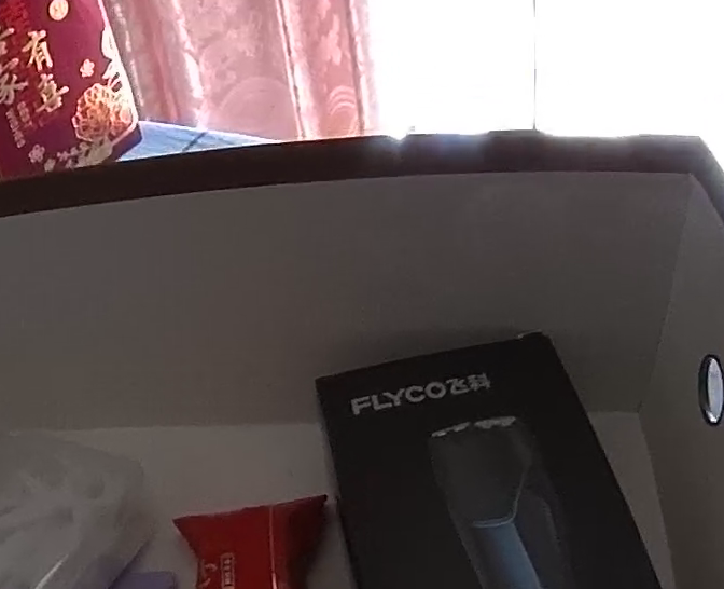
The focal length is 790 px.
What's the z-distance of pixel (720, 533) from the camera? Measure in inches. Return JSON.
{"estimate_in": 8.0}
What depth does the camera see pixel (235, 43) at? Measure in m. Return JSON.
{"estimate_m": 1.402}
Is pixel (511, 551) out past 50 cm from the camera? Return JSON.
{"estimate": false}
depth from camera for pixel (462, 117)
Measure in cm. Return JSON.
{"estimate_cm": 156.7}
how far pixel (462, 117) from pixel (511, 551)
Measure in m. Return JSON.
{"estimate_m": 1.435}
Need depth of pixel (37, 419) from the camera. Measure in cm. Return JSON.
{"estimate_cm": 29.3}
